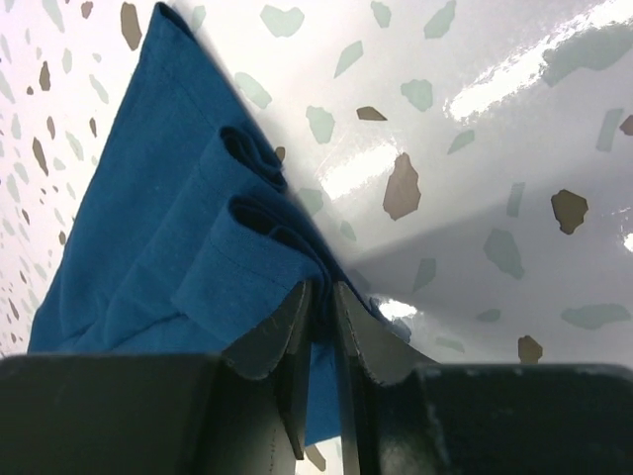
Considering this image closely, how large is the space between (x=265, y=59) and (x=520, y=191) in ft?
0.326

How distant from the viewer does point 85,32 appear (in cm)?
19.2

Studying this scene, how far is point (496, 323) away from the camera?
12.9cm

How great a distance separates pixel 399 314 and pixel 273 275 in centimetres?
5.1

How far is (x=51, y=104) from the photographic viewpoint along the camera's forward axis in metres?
0.230

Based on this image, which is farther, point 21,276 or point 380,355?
point 21,276

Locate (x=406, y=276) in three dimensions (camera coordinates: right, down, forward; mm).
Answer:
(30, 12, 141)

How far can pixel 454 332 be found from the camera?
0.452 feet

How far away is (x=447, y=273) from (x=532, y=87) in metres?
0.061

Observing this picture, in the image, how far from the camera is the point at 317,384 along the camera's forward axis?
172 millimetres

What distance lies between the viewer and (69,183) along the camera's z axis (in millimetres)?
250

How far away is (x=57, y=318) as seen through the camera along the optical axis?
32.2 cm

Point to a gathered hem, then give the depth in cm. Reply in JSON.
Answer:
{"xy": [149, 228], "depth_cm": 21.0}

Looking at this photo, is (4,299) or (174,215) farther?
(4,299)

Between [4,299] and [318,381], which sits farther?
[4,299]

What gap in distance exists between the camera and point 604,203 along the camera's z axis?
0.102m

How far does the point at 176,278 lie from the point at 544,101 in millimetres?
175

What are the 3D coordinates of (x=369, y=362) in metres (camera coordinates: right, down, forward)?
(0.009, 0.023, 0.074)
